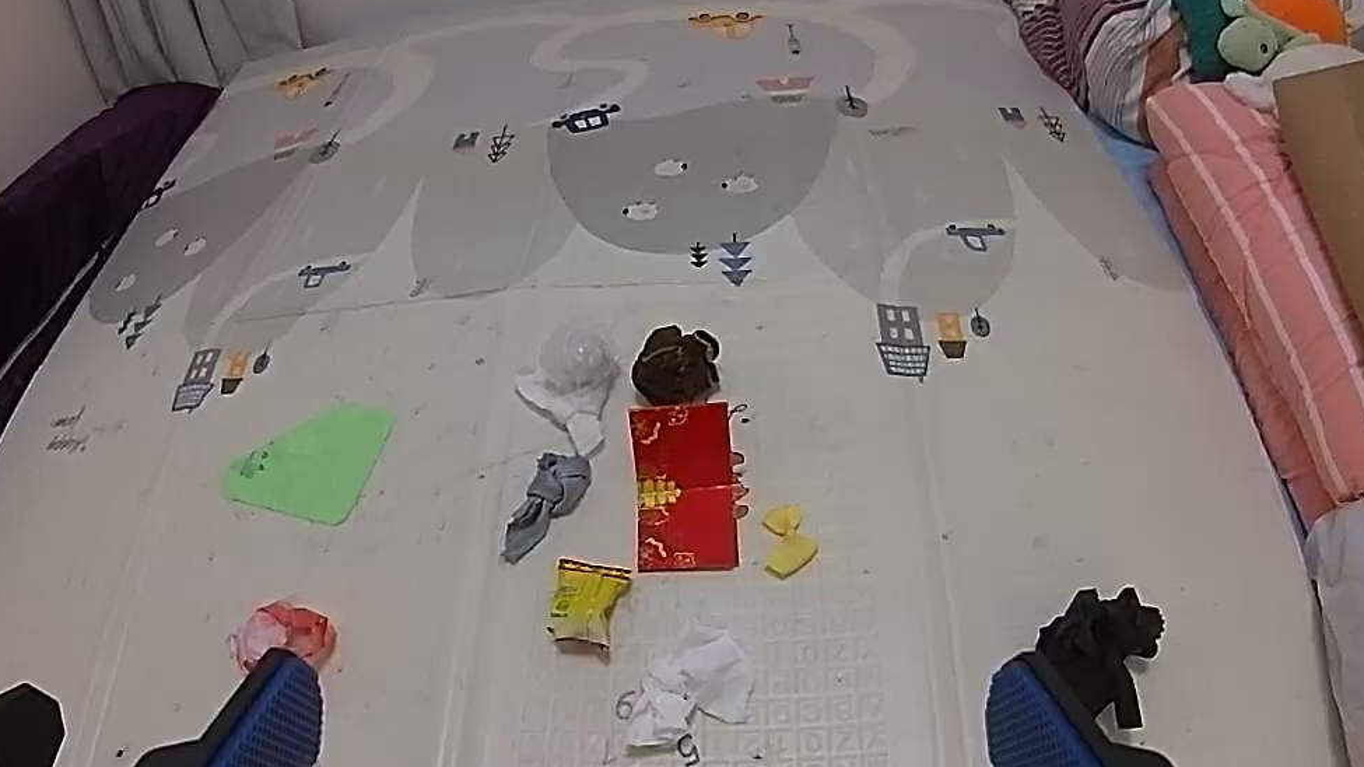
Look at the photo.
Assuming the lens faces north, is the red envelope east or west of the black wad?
west
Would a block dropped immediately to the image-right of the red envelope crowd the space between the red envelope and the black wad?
yes
